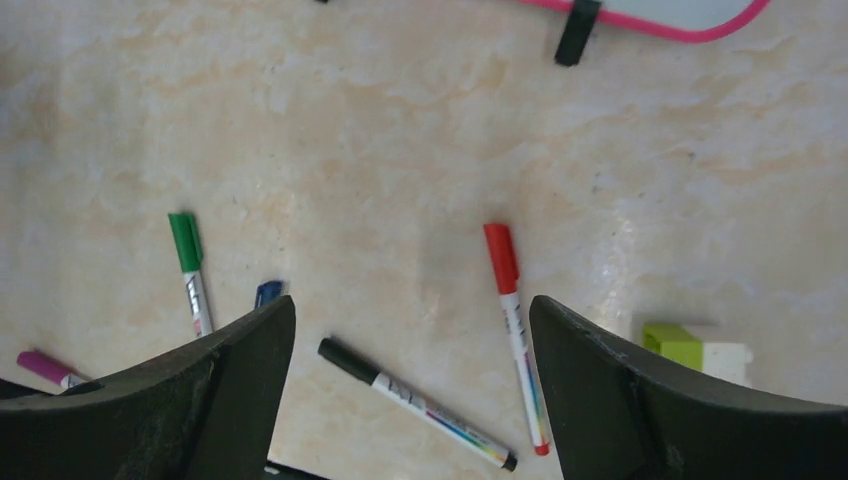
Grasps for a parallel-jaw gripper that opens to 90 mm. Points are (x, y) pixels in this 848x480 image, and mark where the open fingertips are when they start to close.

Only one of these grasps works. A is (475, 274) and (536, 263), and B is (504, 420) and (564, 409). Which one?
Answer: A

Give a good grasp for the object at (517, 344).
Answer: [[497, 333], [536, 322]]

